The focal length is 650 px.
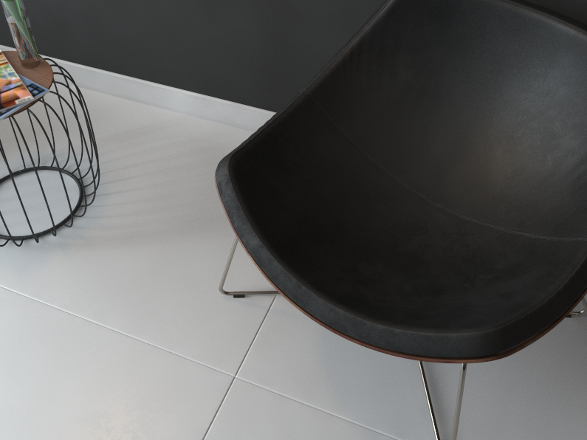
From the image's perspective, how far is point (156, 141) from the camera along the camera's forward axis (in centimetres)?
216

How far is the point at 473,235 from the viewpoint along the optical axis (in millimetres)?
1469

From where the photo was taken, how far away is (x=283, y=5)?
5.98 feet

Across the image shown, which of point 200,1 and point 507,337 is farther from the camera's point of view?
point 200,1

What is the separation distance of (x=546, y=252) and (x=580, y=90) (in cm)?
36

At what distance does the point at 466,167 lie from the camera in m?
1.56

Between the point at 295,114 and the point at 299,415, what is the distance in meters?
0.69

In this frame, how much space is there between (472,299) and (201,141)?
45.7 inches

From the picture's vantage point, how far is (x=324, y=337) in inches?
65.1

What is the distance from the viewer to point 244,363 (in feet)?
5.25

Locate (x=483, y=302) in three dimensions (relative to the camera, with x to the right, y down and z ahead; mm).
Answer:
(362, 155, 1278)

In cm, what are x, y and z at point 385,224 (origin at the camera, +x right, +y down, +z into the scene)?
(21, 1, 153)

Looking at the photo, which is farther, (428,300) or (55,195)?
(55,195)

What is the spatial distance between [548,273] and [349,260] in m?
0.40

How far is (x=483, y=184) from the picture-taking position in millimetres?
1529

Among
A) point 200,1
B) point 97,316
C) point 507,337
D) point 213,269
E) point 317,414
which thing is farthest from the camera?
point 200,1

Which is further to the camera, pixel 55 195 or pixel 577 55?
pixel 55 195

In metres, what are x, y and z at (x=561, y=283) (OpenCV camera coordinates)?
(0.48, 0.11, 1.21)

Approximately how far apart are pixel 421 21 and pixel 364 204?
0.47 m

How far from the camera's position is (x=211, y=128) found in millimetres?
2212

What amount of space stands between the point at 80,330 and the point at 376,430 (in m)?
0.76

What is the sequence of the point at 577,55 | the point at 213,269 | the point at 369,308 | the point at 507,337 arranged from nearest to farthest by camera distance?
the point at 507,337
the point at 369,308
the point at 577,55
the point at 213,269

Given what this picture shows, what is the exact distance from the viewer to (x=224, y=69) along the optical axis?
207cm
